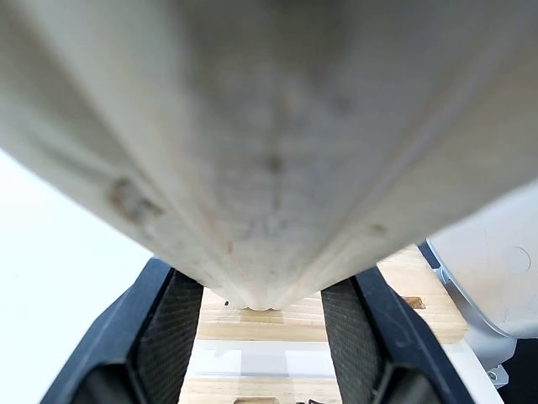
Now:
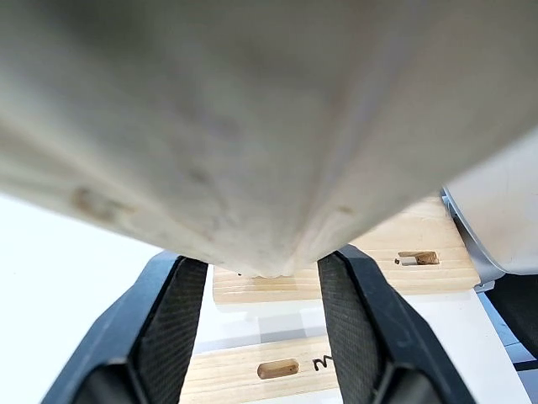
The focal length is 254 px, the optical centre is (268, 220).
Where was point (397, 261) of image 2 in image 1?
hidden
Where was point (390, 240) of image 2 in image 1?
hidden
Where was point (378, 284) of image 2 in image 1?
on the gripper
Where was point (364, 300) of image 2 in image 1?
on the gripper
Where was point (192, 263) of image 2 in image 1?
on the gripper
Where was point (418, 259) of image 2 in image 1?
hidden
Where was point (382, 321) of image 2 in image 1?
on the gripper
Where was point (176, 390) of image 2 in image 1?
on the gripper
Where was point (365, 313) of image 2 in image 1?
on the gripper
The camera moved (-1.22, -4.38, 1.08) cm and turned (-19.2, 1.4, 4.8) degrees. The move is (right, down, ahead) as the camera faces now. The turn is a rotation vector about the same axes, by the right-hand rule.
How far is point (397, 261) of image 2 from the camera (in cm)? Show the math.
Same point in image 1: hidden, so can't triangulate
Depth by eye: about 22.9 cm
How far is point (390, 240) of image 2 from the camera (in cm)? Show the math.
Same point in image 1: hidden, so can't triangulate
Depth by eye: about 23.8 cm
